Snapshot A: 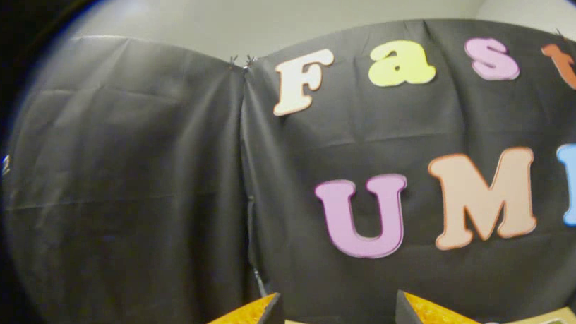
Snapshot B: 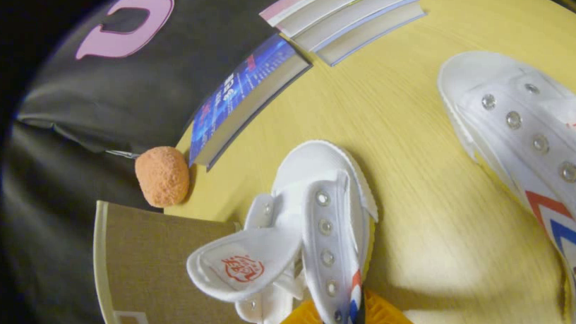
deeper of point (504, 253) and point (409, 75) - Point (409, 75)
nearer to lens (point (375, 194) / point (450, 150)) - Point (450, 150)
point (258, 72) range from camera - 32.7 centimeters
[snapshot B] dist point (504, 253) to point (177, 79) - 79.3 centimeters
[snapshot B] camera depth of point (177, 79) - 60.3 centimeters
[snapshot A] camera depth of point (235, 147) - 98.6 centimeters
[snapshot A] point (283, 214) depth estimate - 86.3 centimeters
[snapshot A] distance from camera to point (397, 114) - 66.5 centimeters
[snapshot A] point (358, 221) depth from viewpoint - 69.0 centimeters
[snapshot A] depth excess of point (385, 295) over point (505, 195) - 15.9 centimeters
